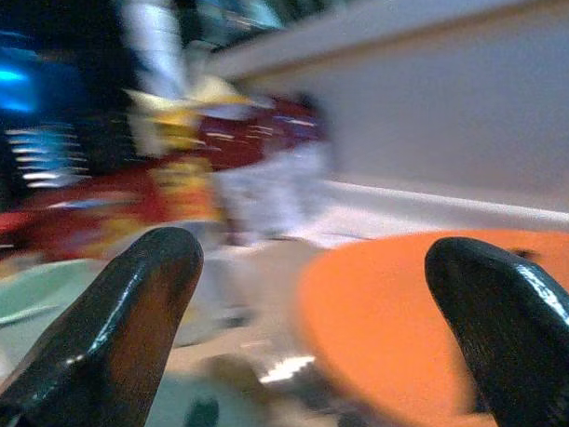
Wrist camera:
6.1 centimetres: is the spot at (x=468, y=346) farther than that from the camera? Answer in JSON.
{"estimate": true}
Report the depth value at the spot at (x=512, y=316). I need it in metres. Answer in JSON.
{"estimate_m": 0.07}
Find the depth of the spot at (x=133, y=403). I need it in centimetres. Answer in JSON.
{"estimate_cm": 7}
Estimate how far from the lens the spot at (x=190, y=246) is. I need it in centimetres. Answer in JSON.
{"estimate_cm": 9}
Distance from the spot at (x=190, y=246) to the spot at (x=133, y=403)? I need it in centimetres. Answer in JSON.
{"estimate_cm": 4}
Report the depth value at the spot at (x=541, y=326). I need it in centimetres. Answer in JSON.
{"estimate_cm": 6}
